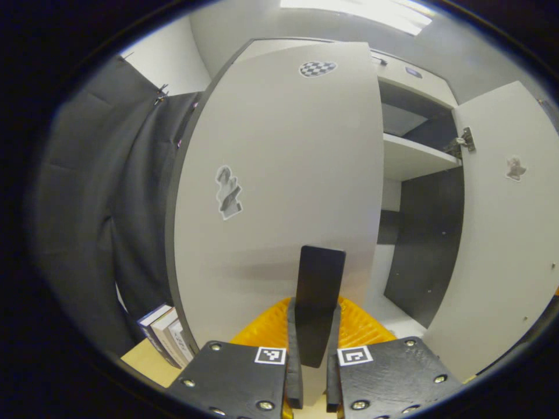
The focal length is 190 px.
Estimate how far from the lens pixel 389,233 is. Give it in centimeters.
around 48.8cm
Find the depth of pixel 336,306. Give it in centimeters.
around 11.7cm
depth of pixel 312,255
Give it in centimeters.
around 12.6cm
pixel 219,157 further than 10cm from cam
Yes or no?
yes
